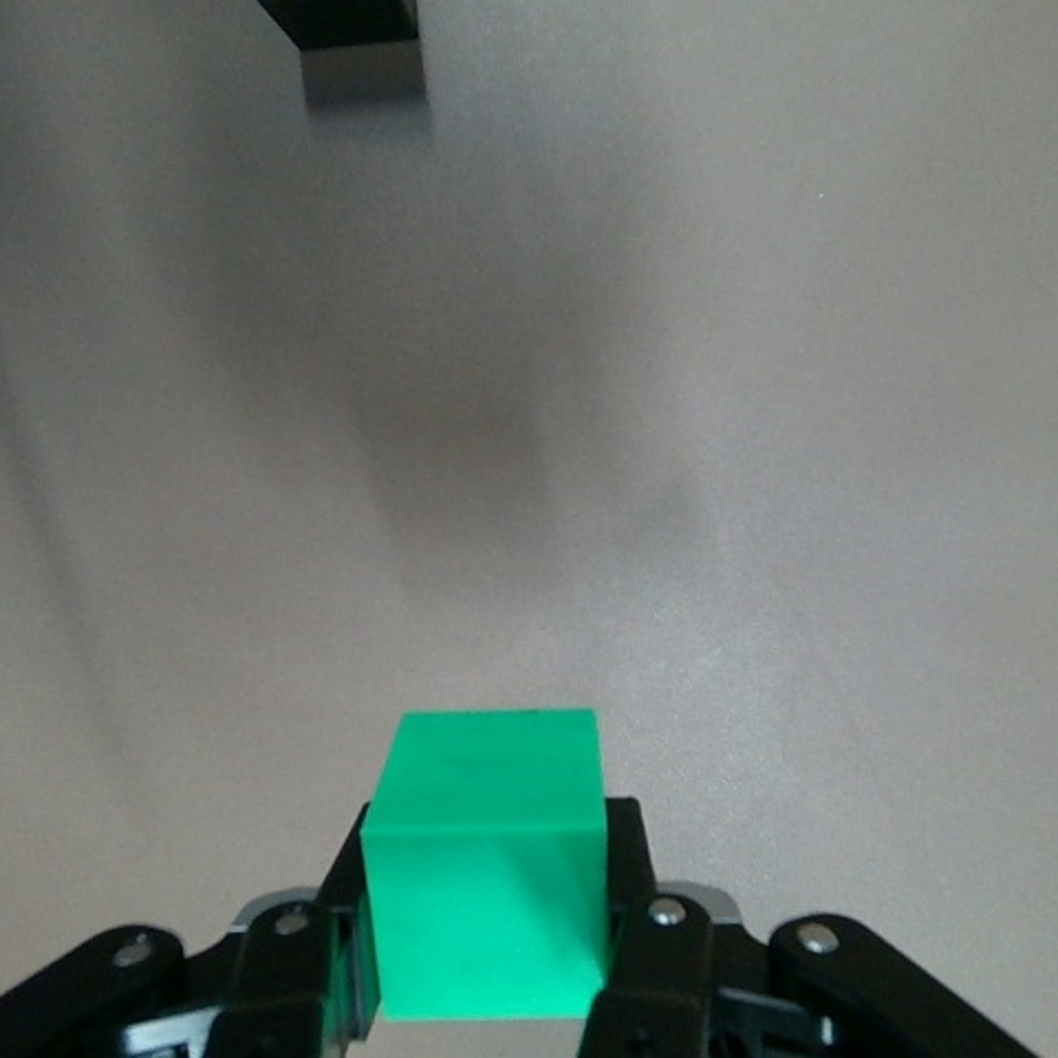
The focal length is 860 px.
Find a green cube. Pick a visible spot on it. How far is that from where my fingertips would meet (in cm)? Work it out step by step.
Where the fingertips would meet: at (500, 843), depth ≈ 16.4 cm
Green cube: at (486, 821), depth ≈ 12.0 cm
Forward = object depth − fingertip depth = 12.0 − 16.4 = -4.4 cm
Right of the fingertips ≈ 0.1 cm
Down from the fingertips ≈ -1.9 cm
Straight-line distance = √(forward² + right² + down²) = √((-4.4)² + 0.1² + (-1.9)²) = 4.8 cm
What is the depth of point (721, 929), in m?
0.120
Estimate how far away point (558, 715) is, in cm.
14.9
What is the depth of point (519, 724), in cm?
14.6
